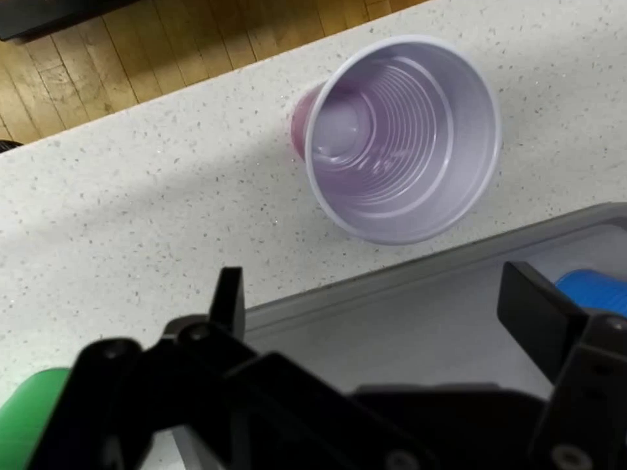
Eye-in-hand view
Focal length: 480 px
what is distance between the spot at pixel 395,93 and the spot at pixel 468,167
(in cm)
6.9 cm
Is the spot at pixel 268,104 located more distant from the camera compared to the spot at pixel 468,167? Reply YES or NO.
YES
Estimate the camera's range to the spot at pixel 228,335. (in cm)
11.0 cm
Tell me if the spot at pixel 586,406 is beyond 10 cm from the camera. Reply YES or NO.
NO
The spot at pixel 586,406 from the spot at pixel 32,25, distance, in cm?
113.2 cm
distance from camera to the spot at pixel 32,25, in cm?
92.1 cm
